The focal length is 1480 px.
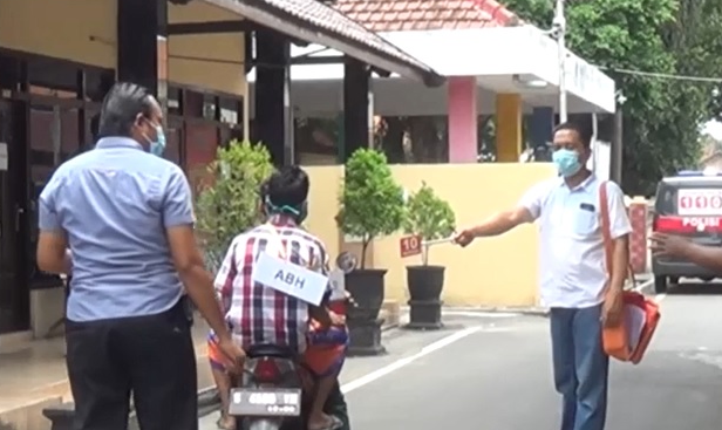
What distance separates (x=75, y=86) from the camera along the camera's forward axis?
51.5 feet

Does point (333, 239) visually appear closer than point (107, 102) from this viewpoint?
No

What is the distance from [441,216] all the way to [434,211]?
14 centimetres

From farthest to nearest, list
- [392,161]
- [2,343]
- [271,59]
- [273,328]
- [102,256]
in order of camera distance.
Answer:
1. [392,161]
2. [271,59]
3. [2,343]
4. [273,328]
5. [102,256]

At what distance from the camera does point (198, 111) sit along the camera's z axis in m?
18.5

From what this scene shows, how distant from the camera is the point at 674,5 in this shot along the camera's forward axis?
32136 millimetres

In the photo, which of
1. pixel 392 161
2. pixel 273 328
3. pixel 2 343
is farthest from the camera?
pixel 392 161

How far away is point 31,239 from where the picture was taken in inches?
584

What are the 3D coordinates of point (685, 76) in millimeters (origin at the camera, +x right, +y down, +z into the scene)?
(7605, -3249, 34554)

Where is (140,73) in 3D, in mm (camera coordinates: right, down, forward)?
(-1954, -1254, 13270)

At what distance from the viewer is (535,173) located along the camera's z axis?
2213cm

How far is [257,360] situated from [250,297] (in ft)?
0.99

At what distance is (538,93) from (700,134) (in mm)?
14514

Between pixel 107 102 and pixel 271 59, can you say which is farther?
pixel 271 59

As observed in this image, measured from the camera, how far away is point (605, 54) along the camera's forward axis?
1272 inches

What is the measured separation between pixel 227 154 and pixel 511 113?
1484 centimetres

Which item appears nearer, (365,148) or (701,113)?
(365,148)

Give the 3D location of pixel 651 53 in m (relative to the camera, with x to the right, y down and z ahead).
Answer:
(6.45, -3.60, 32.77)

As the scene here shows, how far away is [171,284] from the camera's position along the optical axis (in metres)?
5.95

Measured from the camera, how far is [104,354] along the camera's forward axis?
586cm

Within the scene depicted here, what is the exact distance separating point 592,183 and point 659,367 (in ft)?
19.3

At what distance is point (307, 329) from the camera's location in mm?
7187

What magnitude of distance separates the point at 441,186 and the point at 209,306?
1681 centimetres
